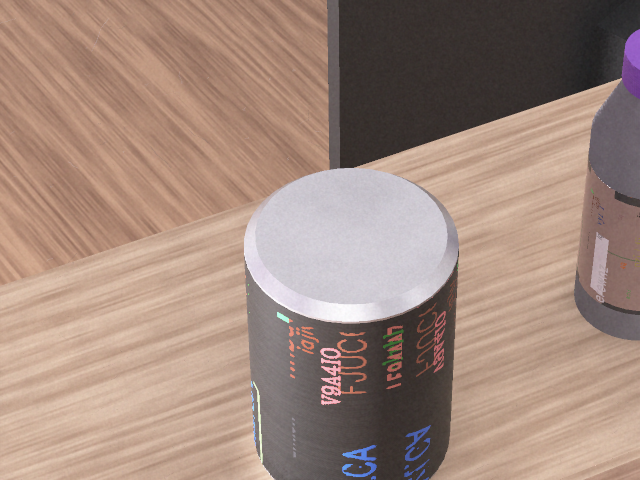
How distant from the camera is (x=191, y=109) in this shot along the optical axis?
172.9 centimetres

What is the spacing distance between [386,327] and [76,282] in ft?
0.65

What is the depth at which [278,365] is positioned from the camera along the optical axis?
73.2cm

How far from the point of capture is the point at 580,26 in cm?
134.7

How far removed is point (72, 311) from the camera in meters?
0.85

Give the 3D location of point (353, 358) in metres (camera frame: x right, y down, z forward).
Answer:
(0.011, 0.040, 0.714)

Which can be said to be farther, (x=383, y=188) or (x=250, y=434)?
(x=250, y=434)

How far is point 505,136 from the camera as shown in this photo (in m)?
0.92

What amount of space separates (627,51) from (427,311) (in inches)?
5.02

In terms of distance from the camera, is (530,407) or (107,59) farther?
(107,59)

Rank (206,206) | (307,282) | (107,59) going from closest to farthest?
(307,282)
(206,206)
(107,59)

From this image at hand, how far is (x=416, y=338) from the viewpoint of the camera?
2.353 feet

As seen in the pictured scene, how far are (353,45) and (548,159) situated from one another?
25.1 cm

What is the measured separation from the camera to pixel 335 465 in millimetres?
756

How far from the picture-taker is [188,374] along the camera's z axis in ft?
2.71

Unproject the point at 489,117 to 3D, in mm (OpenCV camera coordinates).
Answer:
(105, -76, 1307)

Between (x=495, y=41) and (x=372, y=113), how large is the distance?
0.12 meters
